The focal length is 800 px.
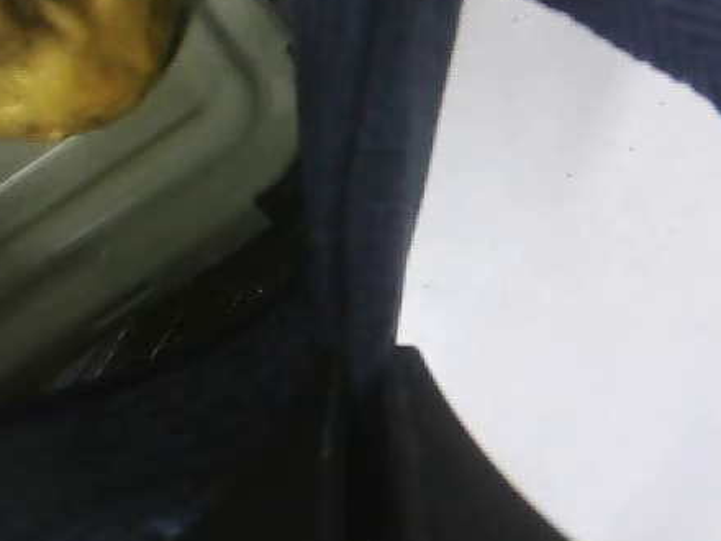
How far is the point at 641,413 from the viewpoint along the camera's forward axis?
30.6cm

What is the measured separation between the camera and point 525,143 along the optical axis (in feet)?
0.906

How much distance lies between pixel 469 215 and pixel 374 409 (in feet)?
0.610

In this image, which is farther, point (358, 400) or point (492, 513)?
point (358, 400)

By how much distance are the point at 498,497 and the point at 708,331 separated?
0.251 m

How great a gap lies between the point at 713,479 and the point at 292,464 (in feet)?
0.914

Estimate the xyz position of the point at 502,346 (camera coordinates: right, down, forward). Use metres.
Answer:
(0.051, 0.028, 0.292)

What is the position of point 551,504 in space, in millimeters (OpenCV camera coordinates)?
(72, 88, 310)

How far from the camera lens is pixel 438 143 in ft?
0.894

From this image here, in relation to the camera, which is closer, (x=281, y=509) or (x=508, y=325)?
(x=281, y=509)

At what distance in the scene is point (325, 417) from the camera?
0.095 meters

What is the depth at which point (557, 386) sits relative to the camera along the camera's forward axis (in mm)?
299

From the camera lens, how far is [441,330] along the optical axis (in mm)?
288

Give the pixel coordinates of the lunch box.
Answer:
(58, 282)

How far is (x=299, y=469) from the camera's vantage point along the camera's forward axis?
0.279ft

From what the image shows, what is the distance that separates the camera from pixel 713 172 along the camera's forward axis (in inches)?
11.36

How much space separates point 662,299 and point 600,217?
4.0 cm

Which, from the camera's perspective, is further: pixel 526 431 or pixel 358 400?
pixel 526 431
